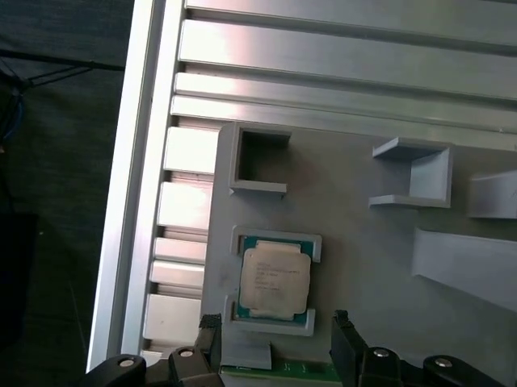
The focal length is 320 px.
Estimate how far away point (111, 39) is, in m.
1.118
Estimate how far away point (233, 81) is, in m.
0.232
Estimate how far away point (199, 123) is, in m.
0.233
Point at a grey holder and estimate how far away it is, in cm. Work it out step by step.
Position in the image: (430, 157)
Endpoints: (410, 206), (411, 139)
Apparent size = √((411 − 410)² + (206 − 139)²) = 67 px
Physical size ≈ 3.9 cm
Depth = focal length × physical size ÷ apparent size = 320 × 3.9 ÷ 67 = 18.6 cm
